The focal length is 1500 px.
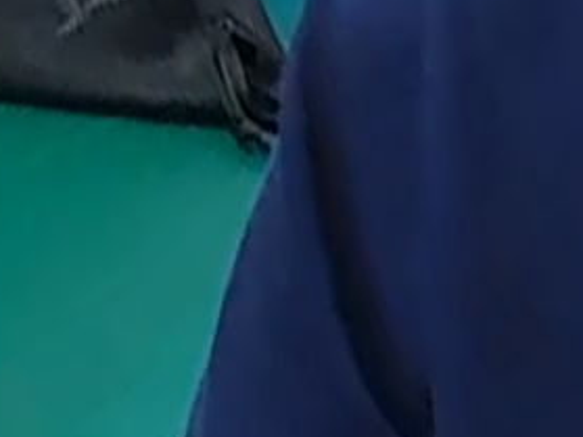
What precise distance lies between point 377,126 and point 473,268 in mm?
35

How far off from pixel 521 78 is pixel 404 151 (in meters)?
0.027

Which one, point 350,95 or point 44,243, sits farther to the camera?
point 44,243

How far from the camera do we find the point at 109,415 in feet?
2.109

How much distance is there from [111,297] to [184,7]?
128 millimetres

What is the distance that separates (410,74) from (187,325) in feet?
1.191

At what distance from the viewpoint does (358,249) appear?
309mm

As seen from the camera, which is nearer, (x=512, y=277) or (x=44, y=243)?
(x=512, y=277)

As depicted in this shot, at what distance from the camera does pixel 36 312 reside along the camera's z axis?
2.048 ft

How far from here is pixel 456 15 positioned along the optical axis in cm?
29.3

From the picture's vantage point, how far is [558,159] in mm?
281

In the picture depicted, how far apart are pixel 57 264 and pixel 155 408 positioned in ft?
0.256

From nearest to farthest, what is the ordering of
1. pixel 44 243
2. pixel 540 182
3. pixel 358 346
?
1. pixel 540 182
2. pixel 358 346
3. pixel 44 243

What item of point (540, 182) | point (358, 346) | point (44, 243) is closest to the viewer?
point (540, 182)

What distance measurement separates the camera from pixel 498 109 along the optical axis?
0.938 feet

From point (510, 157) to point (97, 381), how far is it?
38.5cm

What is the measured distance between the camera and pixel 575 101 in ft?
0.921

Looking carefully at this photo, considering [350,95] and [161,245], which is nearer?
[350,95]

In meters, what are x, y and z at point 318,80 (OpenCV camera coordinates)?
(0.006, -0.028, 0.309)

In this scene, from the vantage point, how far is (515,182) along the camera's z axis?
28.4 cm

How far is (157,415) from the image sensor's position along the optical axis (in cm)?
65.1

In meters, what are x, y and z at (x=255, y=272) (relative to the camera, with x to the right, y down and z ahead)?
(-0.008, 0.012, 0.344)

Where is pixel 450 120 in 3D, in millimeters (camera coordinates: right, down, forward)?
(30, -19, 290)
